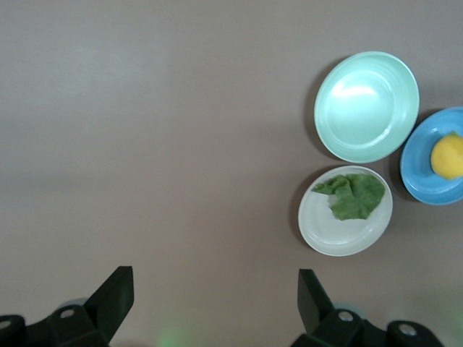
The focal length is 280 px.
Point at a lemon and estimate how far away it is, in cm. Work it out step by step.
Location: (447, 151)
Edges: (447, 134), (447, 178)
Size in the image = 178 - 134 = 44 px
True size: about 8.5 cm
Distance from the camera = focal length * true size / size in the image = 280 * 8.5 / 44 = 54.1 cm
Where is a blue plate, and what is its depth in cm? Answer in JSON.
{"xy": [428, 187], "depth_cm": 58.6}
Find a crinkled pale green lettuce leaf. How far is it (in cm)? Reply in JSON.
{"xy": [359, 191], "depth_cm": 56.7}
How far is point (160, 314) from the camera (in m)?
0.630
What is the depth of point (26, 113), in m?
0.488
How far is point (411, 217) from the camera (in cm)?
61.4
